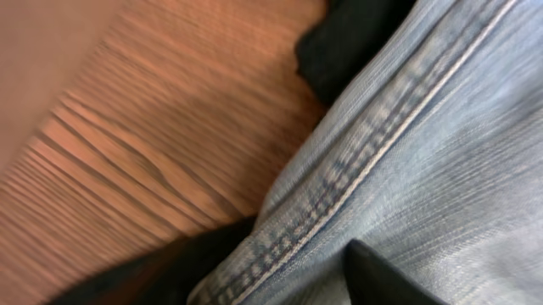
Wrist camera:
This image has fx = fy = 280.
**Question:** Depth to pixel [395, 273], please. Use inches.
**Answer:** 2.7 in.

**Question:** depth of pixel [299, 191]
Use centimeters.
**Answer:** 8.6 cm, roughly.

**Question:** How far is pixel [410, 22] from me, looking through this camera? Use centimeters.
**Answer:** 8.5 cm.

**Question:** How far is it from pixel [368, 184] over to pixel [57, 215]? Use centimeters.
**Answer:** Approximately 15.9 cm.

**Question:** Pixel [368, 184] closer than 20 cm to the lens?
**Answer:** Yes.

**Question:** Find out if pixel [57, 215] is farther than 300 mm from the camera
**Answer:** No.

